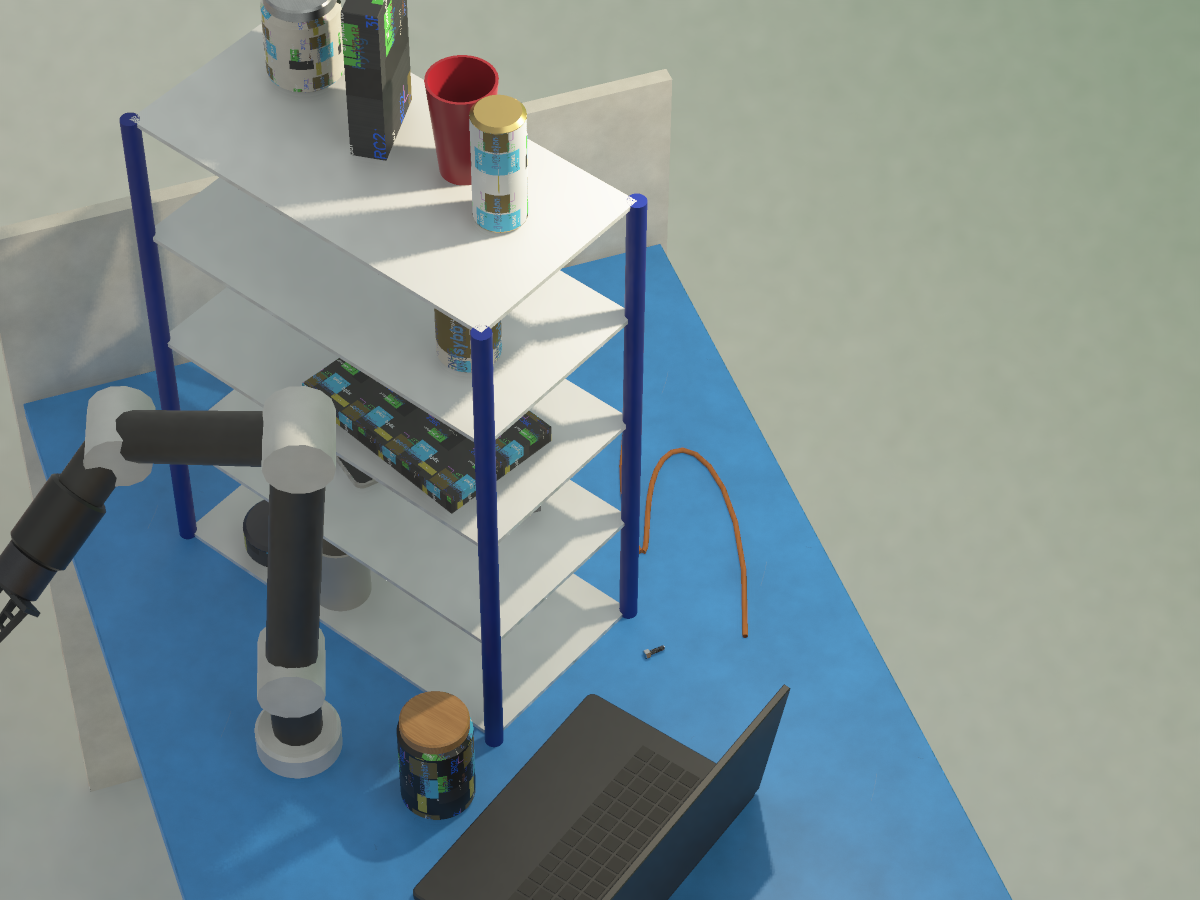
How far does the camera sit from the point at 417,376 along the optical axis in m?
3.033

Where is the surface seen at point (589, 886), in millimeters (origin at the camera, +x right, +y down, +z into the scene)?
(-11, 447, 3184)

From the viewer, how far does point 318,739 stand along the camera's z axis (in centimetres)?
327.9

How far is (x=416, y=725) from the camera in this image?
3.174 metres

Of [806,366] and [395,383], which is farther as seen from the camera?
[806,366]

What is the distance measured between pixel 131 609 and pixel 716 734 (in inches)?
26.18

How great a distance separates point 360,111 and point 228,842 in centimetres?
79.3

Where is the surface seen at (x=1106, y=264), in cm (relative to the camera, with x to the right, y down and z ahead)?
(80.2, -29.4, 491.8)

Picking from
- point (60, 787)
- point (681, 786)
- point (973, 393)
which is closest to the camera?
point (681, 786)

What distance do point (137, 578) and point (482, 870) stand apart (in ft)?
1.838

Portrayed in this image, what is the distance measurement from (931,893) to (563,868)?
0.379 meters

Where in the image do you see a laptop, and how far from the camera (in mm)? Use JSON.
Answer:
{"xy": [604, 812], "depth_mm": 3246}

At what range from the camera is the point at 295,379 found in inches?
127.61

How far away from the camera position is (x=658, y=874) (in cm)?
307.2

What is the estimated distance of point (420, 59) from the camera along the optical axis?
5235mm

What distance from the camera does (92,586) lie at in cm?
346.1

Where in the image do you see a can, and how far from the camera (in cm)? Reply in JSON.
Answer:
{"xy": [499, 163], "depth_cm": 287.3}

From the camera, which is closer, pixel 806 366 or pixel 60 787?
pixel 60 787

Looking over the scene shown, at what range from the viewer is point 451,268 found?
114.68 inches
